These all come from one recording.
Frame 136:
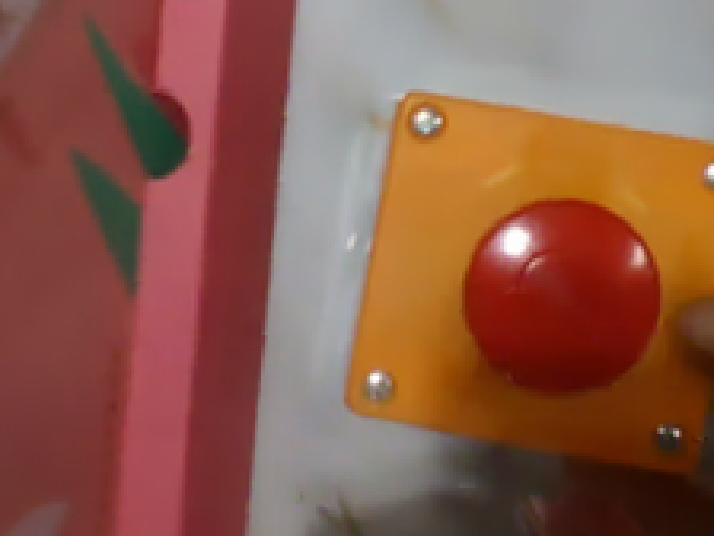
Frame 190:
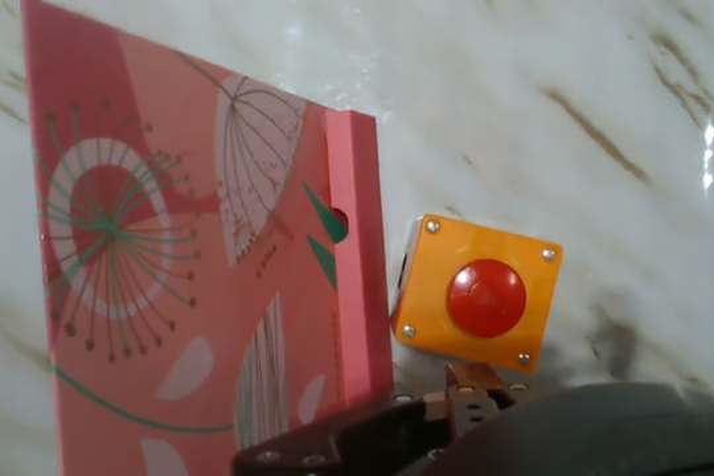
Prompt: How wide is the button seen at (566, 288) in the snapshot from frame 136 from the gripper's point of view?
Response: I'd put it at 1.9 inches.

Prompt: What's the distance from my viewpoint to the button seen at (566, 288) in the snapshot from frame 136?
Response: About 14.1 inches from the camera.

